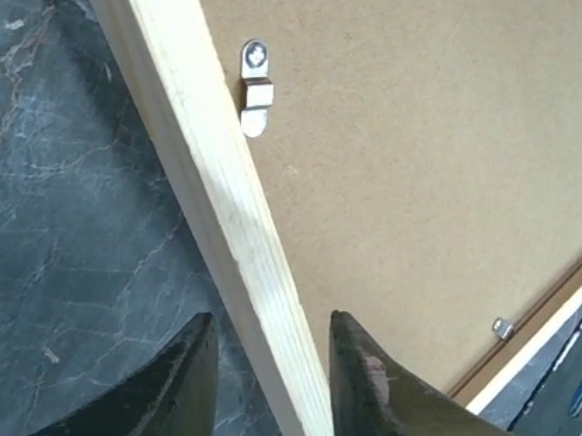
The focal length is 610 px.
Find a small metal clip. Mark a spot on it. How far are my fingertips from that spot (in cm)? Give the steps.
Where the fingertips would meet: pixel (270, 326), depth ≈ 14.9 cm
Small metal clip: pixel (254, 52), depth ≈ 14.6 cm
Ahead = object depth - fingertip depth = 14.6 - 14.9 = -0.3 cm
Right of the fingertips ≈ -0.4 cm
Down from the fingertips ≈ -6.6 cm
Straight-line distance = √(ahead² + right² + down²) = √((-0.3)² + (-0.4)² + (-6.6)²) = 6.6 cm
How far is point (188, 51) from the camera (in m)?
0.123
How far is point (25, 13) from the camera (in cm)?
12.1
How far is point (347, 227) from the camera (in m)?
0.191
